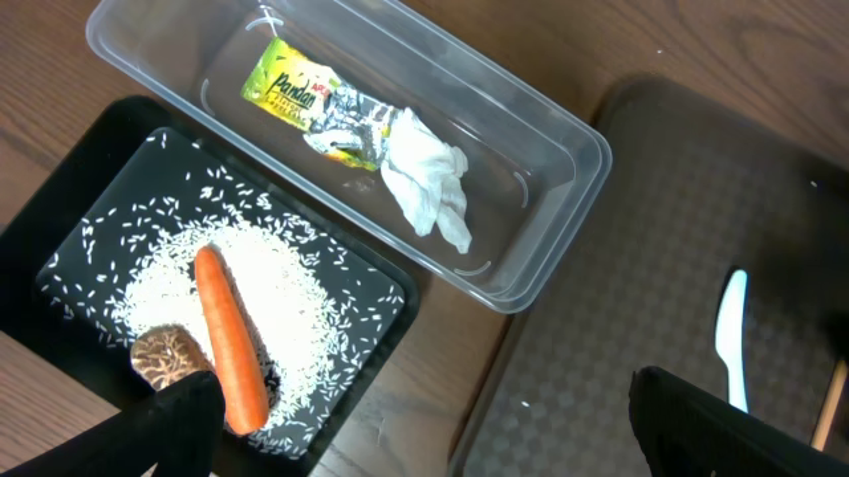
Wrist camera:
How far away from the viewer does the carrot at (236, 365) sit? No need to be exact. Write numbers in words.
twelve inches
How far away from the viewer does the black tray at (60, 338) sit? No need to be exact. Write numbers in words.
thirteen inches
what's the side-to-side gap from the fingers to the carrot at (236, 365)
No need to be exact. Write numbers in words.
left five inches
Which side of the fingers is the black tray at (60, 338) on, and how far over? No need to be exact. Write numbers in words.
left eleven inches
